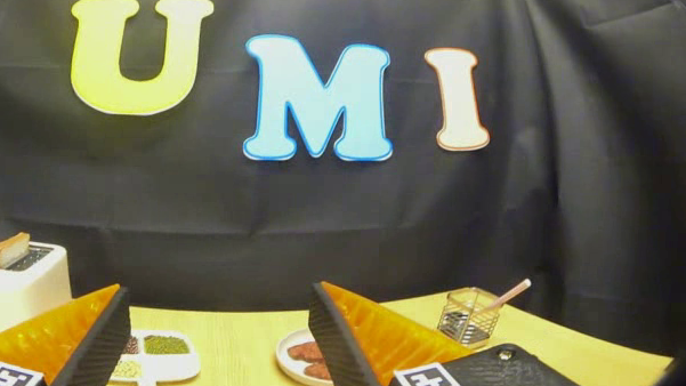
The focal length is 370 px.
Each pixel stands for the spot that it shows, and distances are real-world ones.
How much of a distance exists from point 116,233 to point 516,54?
119.7 centimetres

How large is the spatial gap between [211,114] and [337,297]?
2.137ft

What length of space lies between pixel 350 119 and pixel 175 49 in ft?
1.363

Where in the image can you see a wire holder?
(469, 315)

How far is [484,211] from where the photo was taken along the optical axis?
0.968m

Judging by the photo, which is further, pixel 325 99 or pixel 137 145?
pixel 325 99

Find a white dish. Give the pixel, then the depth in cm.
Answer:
(158,355), 47.7 cm

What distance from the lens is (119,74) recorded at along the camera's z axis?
622 millimetres

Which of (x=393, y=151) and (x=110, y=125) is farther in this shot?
(x=393, y=151)

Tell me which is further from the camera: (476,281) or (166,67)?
(476,281)

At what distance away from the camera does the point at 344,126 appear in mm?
802

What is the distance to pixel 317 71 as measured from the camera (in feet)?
2.541

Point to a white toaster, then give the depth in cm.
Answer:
(10, 289), 30.4 cm

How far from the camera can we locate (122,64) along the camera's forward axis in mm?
625

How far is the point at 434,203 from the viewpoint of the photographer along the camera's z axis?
0.902m

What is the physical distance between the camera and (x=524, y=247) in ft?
3.432

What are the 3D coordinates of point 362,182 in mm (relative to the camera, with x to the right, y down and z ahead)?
(44, -26, 827)

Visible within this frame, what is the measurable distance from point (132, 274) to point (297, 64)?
62.3 cm

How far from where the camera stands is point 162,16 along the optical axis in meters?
0.647

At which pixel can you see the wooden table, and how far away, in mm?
(226, 375), 477 mm

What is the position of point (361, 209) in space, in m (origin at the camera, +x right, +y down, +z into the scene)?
(0.042, 0.042, 0.831)
